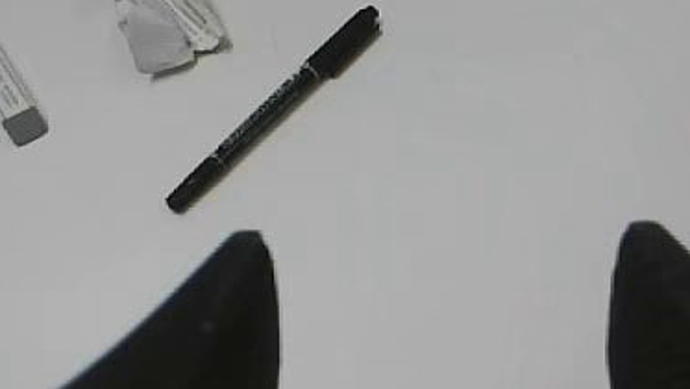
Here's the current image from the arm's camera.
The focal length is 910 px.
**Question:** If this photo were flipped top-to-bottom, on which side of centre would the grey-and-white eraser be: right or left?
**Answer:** left

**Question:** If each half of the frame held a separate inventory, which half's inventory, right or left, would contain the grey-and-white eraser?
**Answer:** left

